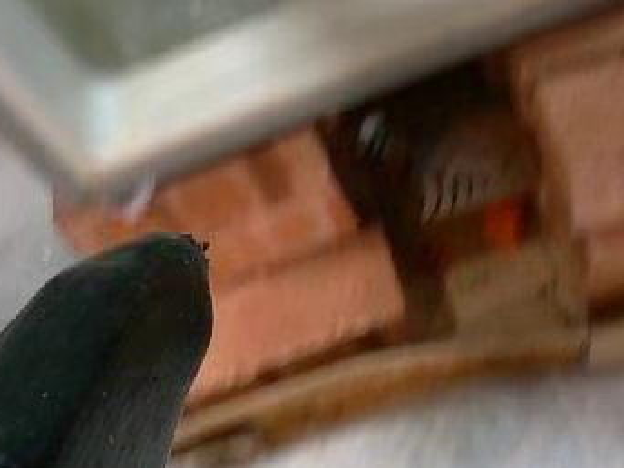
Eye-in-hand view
- Camera distance of point x=539, y=19 (metres)? Answer in JSON.
- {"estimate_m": 0.469}
- How far is point x=17, y=238 from me, looking through this camera (metres)? Answer in JSON.
- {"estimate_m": 0.856}
- Say the depth of point x=543, y=254. (Unit: metres) Answer in JSON.
- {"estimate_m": 0.601}
- How far away from the viewer does point x=234, y=253 sit (metres)? Answer in JSON.
- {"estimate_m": 0.599}
